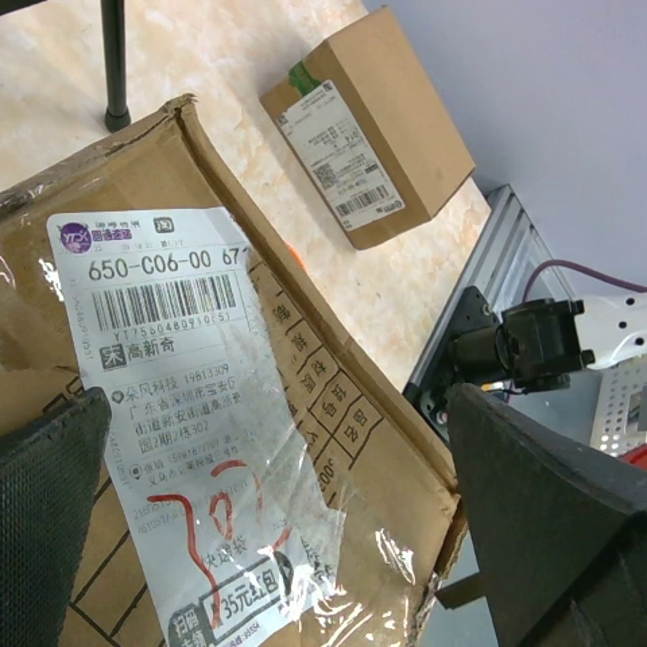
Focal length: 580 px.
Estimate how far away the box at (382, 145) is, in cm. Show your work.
Actual span ≈ 17.4 cm
Opposite edges: (319, 46), (430, 219)
Apparent span = √((430 − 319)² + (219 − 46)²) = 206 px
Distance = focal length × actual span / apparent span = 580 × 17.4 / 206 = 49.0 cm
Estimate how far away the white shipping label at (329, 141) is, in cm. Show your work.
Actual span ≈ 12.9 cm
Opposite edges: (303, 99), (377, 219)
Apparent span = √((377 − 303)² + (219 − 99)²) = 141 px
Distance = focal length × actual span / apparent span = 580 × 12.9 / 141 = 53.1 cm
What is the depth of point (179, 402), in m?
0.166
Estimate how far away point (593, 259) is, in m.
0.847
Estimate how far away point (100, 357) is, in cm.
15.3
